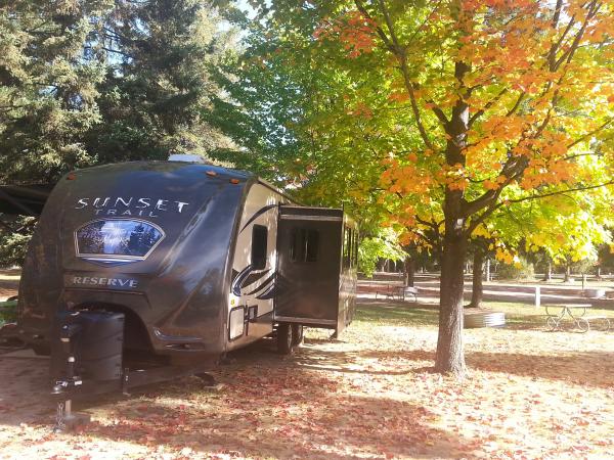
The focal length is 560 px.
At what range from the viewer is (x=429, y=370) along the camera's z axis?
9109 millimetres

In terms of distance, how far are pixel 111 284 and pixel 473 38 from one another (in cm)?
550

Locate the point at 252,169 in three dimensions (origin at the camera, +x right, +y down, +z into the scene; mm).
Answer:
(-1487, -1653, 15125)

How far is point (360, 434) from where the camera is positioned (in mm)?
5703

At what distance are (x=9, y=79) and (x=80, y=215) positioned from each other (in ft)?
58.8

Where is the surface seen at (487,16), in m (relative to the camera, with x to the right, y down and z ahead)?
(2.55, -3.01, 7.86)

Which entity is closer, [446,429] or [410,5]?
[446,429]

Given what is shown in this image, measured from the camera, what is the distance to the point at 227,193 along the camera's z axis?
6785 millimetres

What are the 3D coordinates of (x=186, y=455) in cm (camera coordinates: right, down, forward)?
(-106, 199, 491)

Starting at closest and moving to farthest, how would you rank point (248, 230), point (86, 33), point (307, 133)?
1. point (248, 230)
2. point (307, 133)
3. point (86, 33)

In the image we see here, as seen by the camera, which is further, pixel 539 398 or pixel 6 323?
pixel 6 323

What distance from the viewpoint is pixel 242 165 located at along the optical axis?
612 inches

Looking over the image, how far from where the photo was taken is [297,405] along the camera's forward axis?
22.4 feet

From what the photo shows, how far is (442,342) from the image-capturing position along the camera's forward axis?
890 centimetres

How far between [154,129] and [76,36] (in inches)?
196

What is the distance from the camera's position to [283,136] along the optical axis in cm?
1502

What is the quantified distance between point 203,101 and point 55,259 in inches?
673

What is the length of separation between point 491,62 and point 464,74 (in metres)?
0.55

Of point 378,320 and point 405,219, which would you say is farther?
point 378,320

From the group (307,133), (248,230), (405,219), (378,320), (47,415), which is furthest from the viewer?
(378,320)

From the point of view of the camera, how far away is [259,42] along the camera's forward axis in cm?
1437

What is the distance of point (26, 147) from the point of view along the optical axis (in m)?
19.5

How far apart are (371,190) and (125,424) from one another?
233 inches
